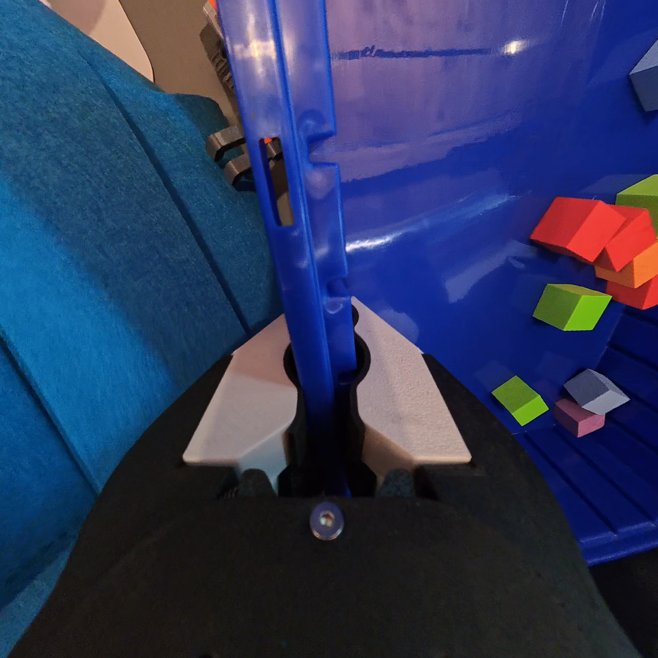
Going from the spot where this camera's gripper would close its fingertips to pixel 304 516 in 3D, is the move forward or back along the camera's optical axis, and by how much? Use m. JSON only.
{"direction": "back", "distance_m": 0.102}

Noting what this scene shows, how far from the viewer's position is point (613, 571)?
11.97 inches

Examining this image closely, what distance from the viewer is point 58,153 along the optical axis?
100 mm

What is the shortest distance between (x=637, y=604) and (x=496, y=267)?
15.73 inches

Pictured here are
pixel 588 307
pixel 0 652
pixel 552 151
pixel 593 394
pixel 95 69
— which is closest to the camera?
pixel 0 652

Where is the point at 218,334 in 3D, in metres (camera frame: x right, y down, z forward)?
(-0.056, 0.003, 0.139)

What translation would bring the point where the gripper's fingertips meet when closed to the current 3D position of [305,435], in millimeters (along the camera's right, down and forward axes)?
(-7, 47, -71)

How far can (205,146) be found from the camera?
18.2 centimetres

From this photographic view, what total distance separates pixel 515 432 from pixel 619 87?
0.264m

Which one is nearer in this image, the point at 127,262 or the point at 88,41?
the point at 127,262

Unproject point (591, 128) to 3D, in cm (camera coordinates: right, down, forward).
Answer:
(14.3, -10.9, 15.0)

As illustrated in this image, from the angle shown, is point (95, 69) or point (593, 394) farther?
point (593, 394)

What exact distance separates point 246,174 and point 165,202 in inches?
2.92

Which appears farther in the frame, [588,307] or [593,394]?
[593,394]

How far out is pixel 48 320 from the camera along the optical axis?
84 mm

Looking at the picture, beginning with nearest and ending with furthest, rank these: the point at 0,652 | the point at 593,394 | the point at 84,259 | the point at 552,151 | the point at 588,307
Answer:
the point at 0,652
the point at 84,259
the point at 552,151
the point at 588,307
the point at 593,394

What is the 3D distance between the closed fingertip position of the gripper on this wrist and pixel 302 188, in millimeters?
96

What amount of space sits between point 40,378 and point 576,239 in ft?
0.779

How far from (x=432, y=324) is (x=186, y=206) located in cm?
17.0

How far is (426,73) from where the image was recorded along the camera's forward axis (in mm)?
127

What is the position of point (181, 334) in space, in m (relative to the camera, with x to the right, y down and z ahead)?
(-0.065, 0.003, 0.123)

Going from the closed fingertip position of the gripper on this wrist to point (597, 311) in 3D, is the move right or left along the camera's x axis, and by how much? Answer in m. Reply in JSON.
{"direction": "right", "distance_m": 0.174}

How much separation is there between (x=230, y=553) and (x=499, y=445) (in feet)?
0.201

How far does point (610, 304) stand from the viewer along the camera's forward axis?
0.219m

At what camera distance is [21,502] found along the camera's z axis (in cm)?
7.1

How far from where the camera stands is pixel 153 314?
0.372 ft

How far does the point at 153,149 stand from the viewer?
141mm
